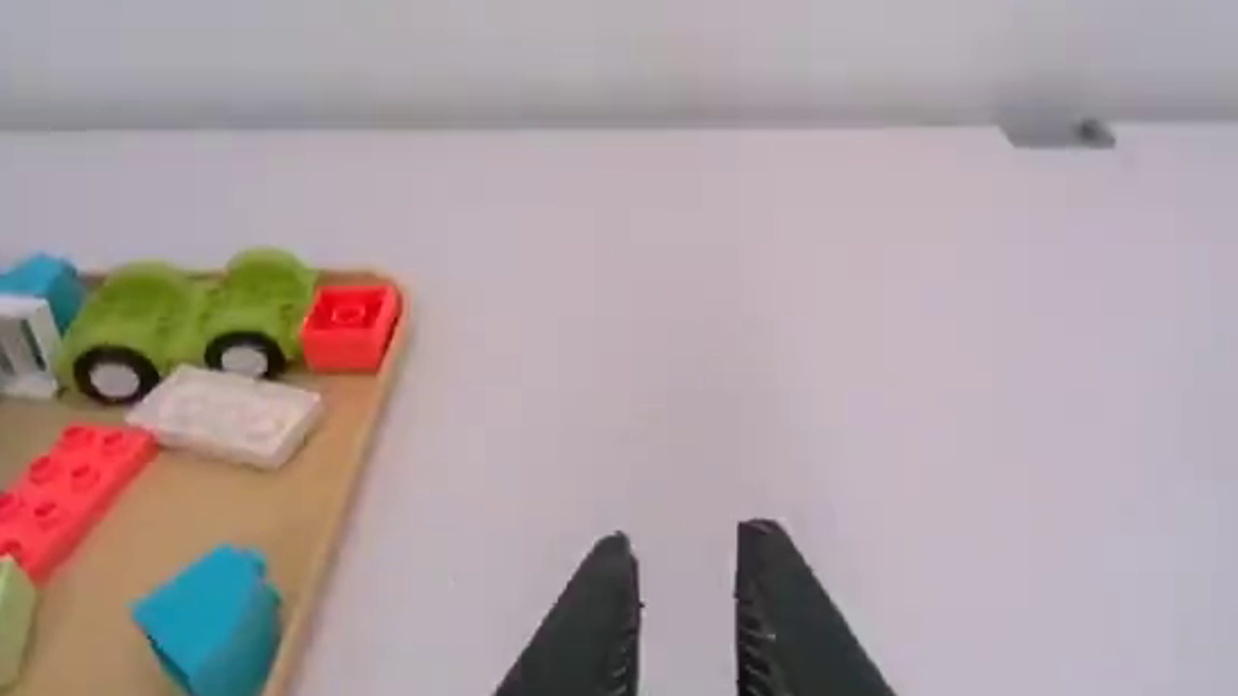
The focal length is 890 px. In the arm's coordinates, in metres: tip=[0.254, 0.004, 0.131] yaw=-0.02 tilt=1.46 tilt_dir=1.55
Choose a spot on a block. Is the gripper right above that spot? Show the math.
Block: pixel (209, 624)
Spot straight below the gripper: below the image
Offset right in the image ≈ -0.134 m
Offset up in the image ≈ 0.086 m
Image right, in the arm's axes = (cos(yaw), sin(yaw)) = (cos(-0.02), sin(-0.02)) = (1.000, -0.020)
Image up, in the arm's axes = (-sin(yaw), cos(yaw)) = (0.020, 1.000)
Move = offset right × image right + offset up × image up = -0.134 × (1.000, -0.020) + 0.086 × (0.020, 1.000) = (-0.132, 0.089) m
Goal = tip + move = (0.254, 0.004) + (-0.132, 0.089) = (0.122, 0.093) m
Distance to move = √((-0.132)² + 0.089²) = 0.159 m
Lined up (within 0.02 m)? 0.159 ≥ 0.02, so no
